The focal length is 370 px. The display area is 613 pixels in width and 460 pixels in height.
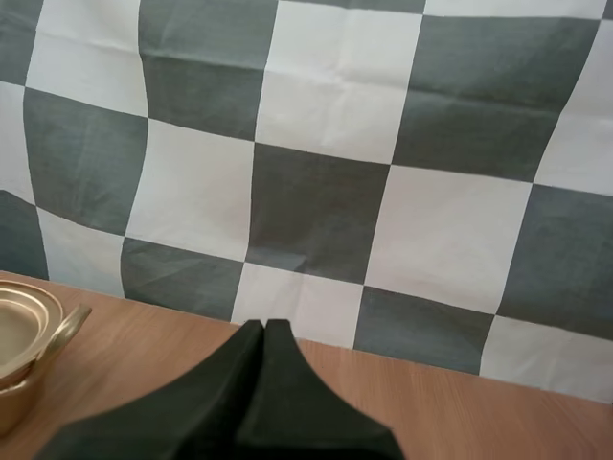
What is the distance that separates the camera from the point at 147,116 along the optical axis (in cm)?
46.9

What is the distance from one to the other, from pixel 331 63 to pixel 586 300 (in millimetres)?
383

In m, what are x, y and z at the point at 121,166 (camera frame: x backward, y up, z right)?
(-0.479, 0.088, -0.244)

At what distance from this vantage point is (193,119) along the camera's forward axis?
44.6 centimetres

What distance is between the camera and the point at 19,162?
50.3 centimetres

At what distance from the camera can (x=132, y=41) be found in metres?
0.439

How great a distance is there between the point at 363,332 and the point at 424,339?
76mm

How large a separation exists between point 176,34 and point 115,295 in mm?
338

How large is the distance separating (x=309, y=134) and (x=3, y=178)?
456mm

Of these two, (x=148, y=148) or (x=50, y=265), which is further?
(x=50, y=265)

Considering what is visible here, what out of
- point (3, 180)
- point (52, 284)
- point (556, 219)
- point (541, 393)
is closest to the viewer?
point (556, 219)

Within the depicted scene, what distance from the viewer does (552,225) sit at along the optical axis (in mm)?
403

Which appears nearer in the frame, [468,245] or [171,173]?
[468,245]

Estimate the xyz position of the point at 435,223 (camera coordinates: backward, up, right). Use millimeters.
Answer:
(-430, 12, 147)

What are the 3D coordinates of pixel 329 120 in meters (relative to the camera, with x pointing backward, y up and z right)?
(-0.407, 0.125, 0.023)

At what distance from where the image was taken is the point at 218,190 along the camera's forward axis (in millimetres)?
463

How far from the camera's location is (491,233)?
0.419 metres

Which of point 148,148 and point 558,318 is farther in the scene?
point 148,148

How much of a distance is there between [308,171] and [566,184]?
27.8 cm

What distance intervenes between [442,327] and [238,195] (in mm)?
298

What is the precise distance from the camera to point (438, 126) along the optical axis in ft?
1.274

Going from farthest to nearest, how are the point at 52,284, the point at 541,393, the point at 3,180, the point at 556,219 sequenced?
the point at 3,180 → the point at 52,284 → the point at 541,393 → the point at 556,219

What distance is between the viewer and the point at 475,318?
0.443m
